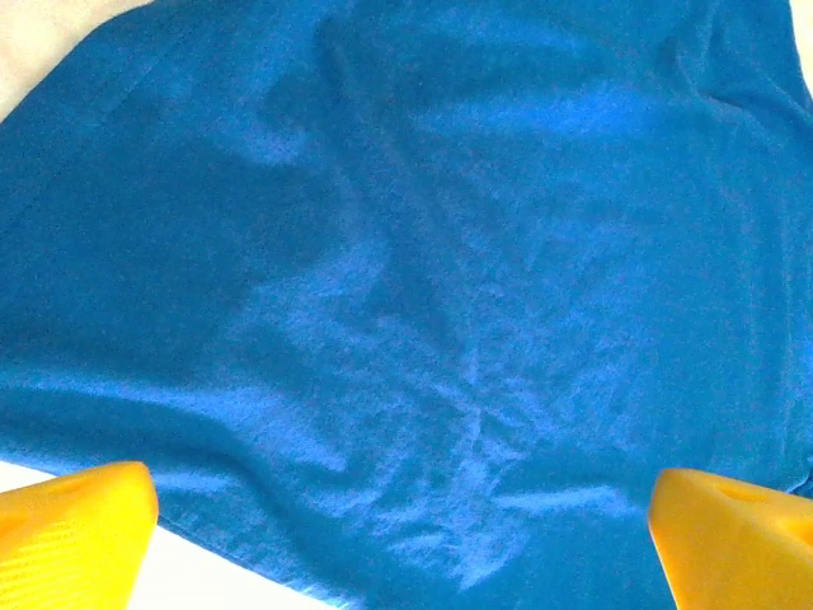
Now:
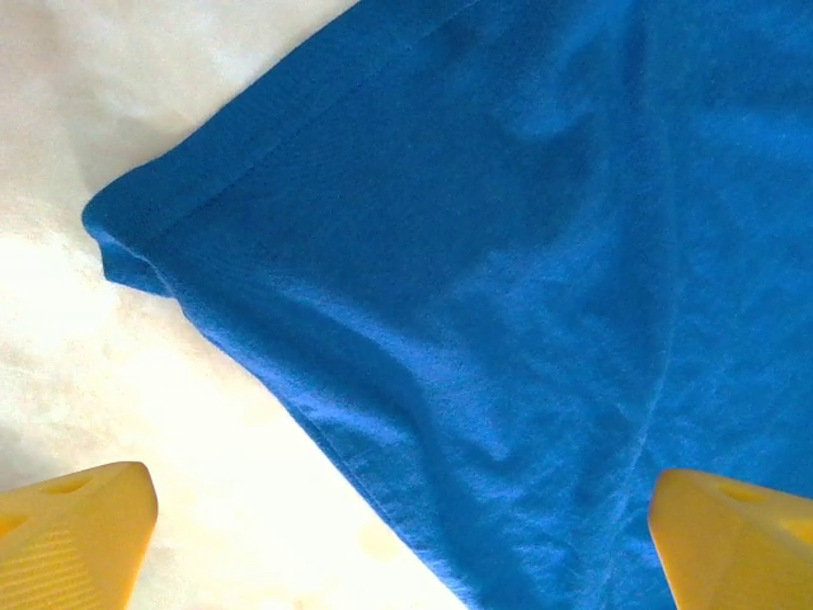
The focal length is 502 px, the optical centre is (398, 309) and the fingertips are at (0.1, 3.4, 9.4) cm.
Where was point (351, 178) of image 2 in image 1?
[80, 259]
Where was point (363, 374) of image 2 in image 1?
[159, 436]
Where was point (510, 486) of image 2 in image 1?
[361, 492]
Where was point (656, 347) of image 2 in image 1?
[449, 326]
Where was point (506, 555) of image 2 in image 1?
[382, 557]
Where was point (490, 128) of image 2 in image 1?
[213, 177]
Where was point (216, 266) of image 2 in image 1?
out of view
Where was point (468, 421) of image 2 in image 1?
[293, 446]
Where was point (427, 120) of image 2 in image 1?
[144, 185]
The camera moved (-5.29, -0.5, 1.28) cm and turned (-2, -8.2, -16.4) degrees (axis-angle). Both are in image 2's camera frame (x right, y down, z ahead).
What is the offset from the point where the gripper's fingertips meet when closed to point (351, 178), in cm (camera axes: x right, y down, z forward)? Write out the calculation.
Same point in image 1: (80, 259)
Lens distortion: small
Corrected for the turn = (80, 259) rotated by (2, 8.2, 16.4) degrees = (197, 173)
Disparity in x = 197 − 351 = -154 px
Pixels from centre = 197 − 398 = -201 px
Depth = (focal length × move right − pixels from centre × move ahead) ÷ disparity = (502 × (-5.29) − (-201) × 1.28) ÷ (-154) = (-2655.58 − (-257.28)) ÷ (-154) = -2398.3 ÷ (-154) = 15.6 cm
Right of the camera = (x − centre x) × depth ÷ focal length = (351 − 398) × 15.6 ÷ 502 = -1.5 cm
Down from the camera = (y − centre y) × depth ÷ focal length = (178 − 309) × 15.6 ÷ 502 = -4.1 cm
From the fingertips = (right, down, depth) − fingertips = (-1.5, -4.1, 15.6) − (0.1, 3.4, 9.4) = (-1.6, -7.5, 6.2) cm
Would the fingertips close on that exact spot? no
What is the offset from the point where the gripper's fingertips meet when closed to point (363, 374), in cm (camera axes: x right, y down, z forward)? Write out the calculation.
Same point in image 1: (159, 436)
Lens distortion: small
Corrected for the turn = (159, 436) rotated by (2, 8.2, 16.4) degrees = (221, 353)
Disparity in x = 221 − 363 = -142 px
Pixels from centre = 221 − 398 = -177 px
Depth = (focal length × move right − pixels from centre × move ahead) ÷ disparity = (502 × (-5.29) − (-177) × 1.28) ÷ (-142) = (-2655.58 − (-226.56)) ÷ (-142) = -2429.02 ÷ (-142) = 17.1 cm
Right of the camera = (x − centre x) × depth ÷ focal length = (363 − 398) × 17.1 ÷ 502 = -1.2 cm
Down from the camera = (y − centre y) × depth ÷ focal length = (374 − 309) × 17.1 ÷ 502 = 2.2 cm
From the fingertips = (right, down, depth) − fingertips = (-1.2, 2.2, 17.1) − (0.1, 3.4, 9.4) = (-1.3, -1.2, 7.7) cm
Would the fingertips close on that exact spot? no
